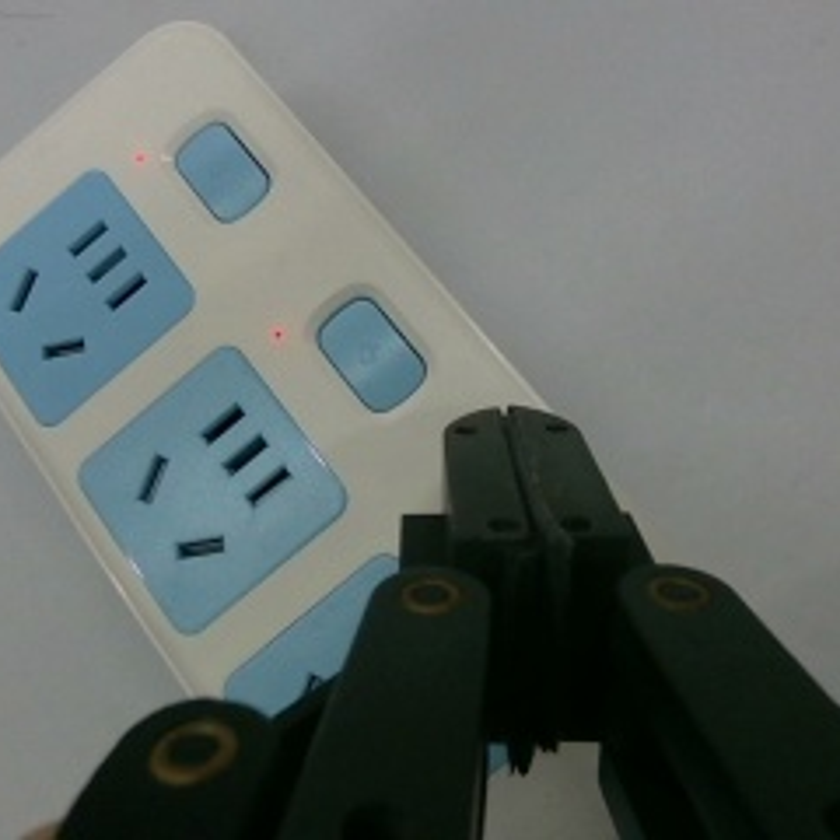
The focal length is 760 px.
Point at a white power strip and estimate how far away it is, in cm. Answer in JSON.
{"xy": [208, 383], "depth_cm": 12.1}
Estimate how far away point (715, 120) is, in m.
0.146
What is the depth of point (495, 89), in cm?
15.4
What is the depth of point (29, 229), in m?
0.131
